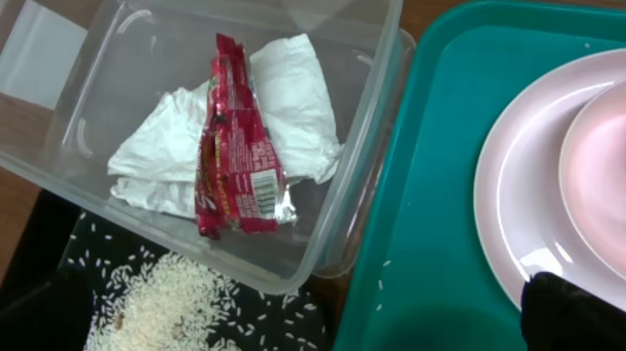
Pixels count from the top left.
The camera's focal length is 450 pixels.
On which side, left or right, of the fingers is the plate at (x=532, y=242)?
For the plate at (x=532, y=242), it's right.

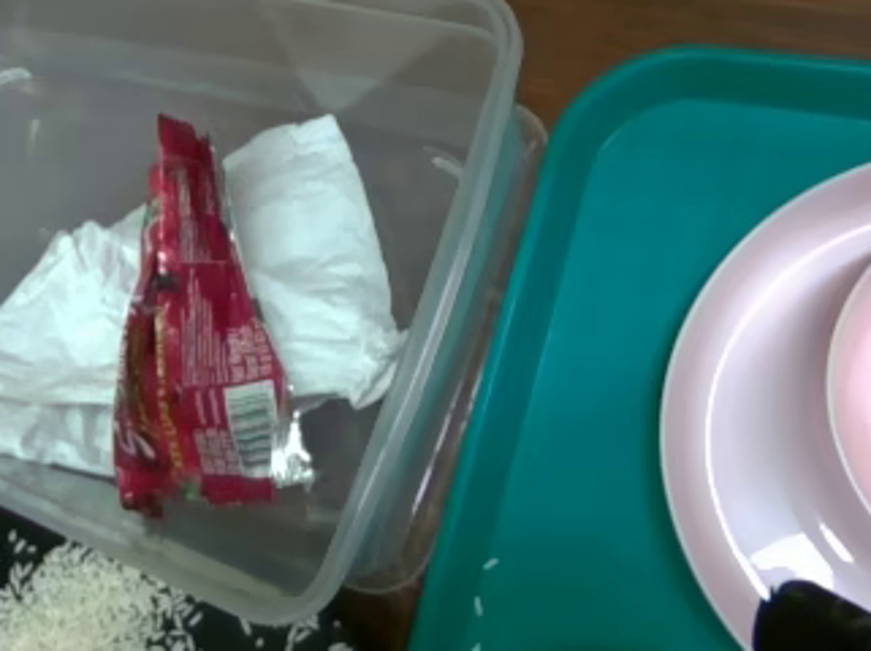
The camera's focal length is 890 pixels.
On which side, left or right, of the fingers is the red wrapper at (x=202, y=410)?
For the red wrapper at (x=202, y=410), it's left.

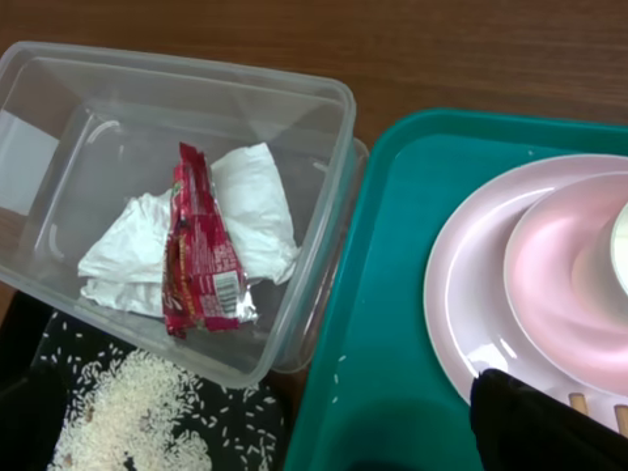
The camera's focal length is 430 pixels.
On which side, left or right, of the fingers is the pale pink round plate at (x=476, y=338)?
For the pale pink round plate at (x=476, y=338), it's right.

